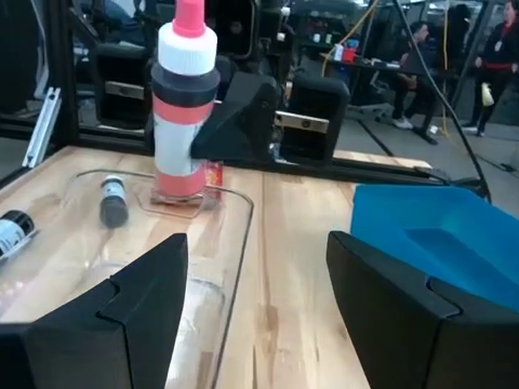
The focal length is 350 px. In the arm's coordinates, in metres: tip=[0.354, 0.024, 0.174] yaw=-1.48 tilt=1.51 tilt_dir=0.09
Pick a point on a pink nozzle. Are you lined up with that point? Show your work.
Pink nozzle: pixel (187, 25)
Spot straight below the gripper: below the image
Offset right in the image ~ -0.035 m
Offset up in the image ~ 0.076 m
Image right, in the arm's axes = (cos(yaw), sin(yaw)) = (cos(-1.48), sin(-1.48)) = (0.091, -0.996)
Image up, in the arm's axes = (-sin(yaw), cos(yaw)) = (0.996, 0.091)
Move = offset right * image right + offset up * image up = -0.035 * (0.091, -0.996) + 0.076 * (0.996, 0.091) = (0.073, 0.042) m
Goal = tip + move = (0.354, 0.024) + (0.073, 0.042) = (0.427, 0.066) m
Length of the move = sqrt(0.073**2 + 0.042**2) = 0.084 m
Lined up (within 0.02 m)? 0.084 >= 0.02, so no
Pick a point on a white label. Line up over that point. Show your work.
White label: pixel (4, 233)
Spot straight below the gripper: below the image
Offset right in the image ~ -0.234 m
Offset up in the image ~ 0.212 m
Image right, in the arm's axes = (cos(yaw), sin(yaw)) = (cos(-1.48), sin(-1.48)) = (0.091, -0.996)
Image up, in the arm's axes = (-sin(yaw), cos(yaw)) = (0.996, 0.091)
Move = offset right * image right + offset up * image up = -0.234 * (0.091, -0.996) + 0.212 * (0.996, 0.091) = (0.190, 0.252) m
Goal = tip + move = (0.354, 0.024) + (0.190, 0.252) = (0.544, 0.276) m
Length of the move = sqrt(0.190**2 + 0.252**2) = 0.316 m
Already lined up (within 0.02 m)? 0.316 >= 0.02, so no
